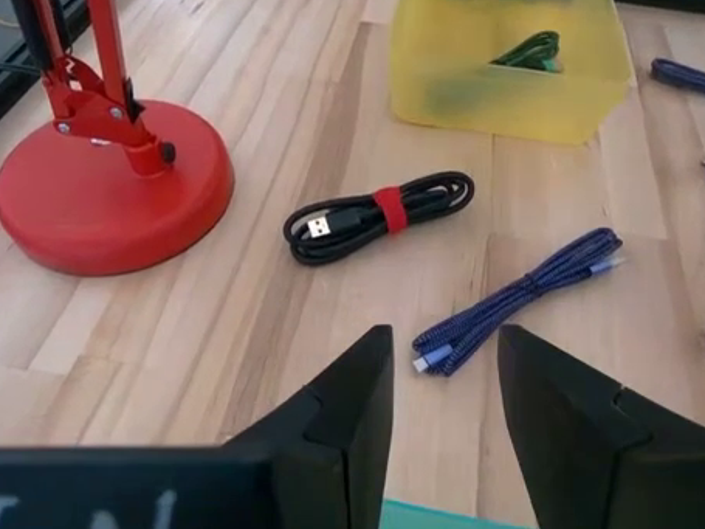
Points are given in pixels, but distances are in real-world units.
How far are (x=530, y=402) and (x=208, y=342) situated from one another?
0.822ft

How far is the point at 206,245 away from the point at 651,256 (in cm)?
31.0

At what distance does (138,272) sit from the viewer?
33.5cm

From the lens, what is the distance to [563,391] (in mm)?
71

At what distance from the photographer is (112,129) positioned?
1.050 feet

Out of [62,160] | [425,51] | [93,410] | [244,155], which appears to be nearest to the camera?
[93,410]

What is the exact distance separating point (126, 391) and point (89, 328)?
0.051 m

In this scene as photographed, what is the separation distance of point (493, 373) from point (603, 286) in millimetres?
105

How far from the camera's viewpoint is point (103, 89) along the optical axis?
30.6cm

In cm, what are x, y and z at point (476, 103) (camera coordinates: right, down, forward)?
(9.8, -12.7, 38.8)

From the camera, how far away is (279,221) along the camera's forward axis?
359 mm

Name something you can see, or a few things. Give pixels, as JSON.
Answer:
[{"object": "red tie", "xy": [392, 210]}]

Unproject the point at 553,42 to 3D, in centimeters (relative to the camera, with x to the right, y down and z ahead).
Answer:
(19.5, -21.5, 46.6)

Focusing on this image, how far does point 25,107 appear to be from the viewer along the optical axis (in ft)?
1.405

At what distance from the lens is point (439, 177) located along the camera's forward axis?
1.133 ft

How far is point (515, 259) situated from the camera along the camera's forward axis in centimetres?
33.7

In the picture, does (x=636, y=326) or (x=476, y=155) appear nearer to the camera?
(x=636, y=326)

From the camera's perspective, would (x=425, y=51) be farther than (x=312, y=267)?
Yes
